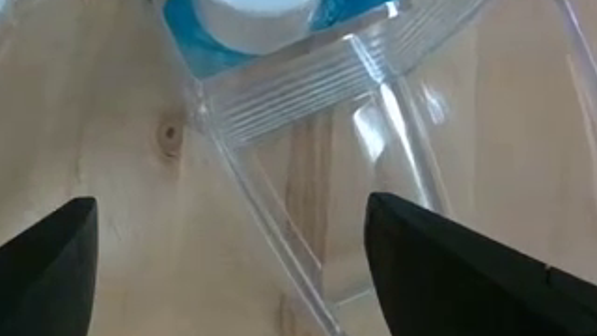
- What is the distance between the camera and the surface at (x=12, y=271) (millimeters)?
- Approximately 72 millimeters.
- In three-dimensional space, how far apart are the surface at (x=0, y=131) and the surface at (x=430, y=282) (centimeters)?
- Approximately 13.4 centimeters.
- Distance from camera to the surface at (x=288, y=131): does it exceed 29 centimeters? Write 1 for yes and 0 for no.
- 0
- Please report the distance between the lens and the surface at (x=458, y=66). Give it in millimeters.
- Approximately 193 millimeters.
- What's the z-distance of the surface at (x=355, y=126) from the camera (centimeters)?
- Approximately 18.6 centimeters.
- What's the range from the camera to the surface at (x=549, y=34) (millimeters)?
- Approximately 198 millimeters.
